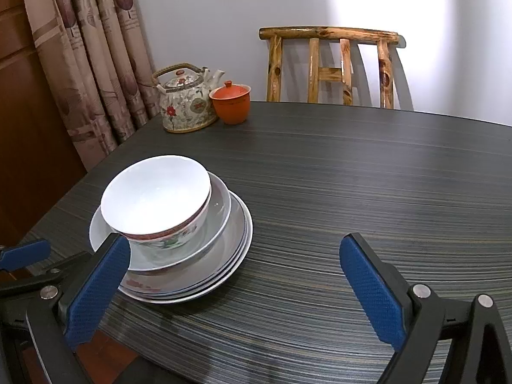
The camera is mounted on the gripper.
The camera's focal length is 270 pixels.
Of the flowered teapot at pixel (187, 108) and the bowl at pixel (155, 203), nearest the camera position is the bowl.
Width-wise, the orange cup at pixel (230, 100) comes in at 0.07 metres.
